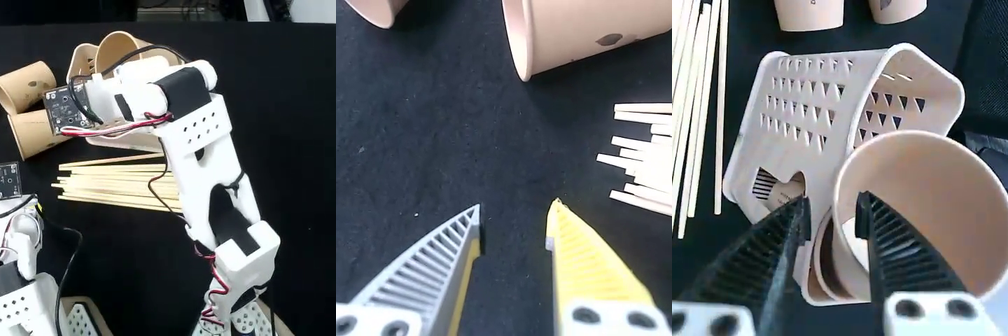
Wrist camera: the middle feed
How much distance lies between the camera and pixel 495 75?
20.8cm

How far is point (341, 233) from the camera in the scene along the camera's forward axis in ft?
0.622

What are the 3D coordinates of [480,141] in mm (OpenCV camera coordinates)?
(-14, -16, 194)

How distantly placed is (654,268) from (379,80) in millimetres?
204

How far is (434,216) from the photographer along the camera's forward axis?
18.5 centimetres

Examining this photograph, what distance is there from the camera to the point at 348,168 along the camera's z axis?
20.2cm

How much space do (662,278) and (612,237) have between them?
29 millimetres

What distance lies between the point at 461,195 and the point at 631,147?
99 millimetres

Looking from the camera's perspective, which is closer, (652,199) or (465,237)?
(465,237)

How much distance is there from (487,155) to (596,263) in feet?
0.345

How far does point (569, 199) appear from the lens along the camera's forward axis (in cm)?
17.6

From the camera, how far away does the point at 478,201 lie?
183 millimetres

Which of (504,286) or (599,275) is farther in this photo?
(504,286)

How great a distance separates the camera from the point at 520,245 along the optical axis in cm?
17.2

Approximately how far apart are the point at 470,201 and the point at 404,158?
5.2 cm

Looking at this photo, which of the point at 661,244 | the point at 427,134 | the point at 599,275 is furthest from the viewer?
the point at 427,134

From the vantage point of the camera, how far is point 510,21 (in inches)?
7.95

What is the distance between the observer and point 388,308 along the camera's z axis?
0.254ft

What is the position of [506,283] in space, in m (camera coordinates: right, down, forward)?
(0.001, 0.061, 0.168)

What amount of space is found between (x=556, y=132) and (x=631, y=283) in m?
0.112

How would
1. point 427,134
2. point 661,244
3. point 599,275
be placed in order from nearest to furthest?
point 599,275 → point 661,244 → point 427,134

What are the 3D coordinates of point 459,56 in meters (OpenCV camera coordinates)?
(-0.030, -0.076, 0.216)

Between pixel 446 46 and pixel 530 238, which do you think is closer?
pixel 530 238
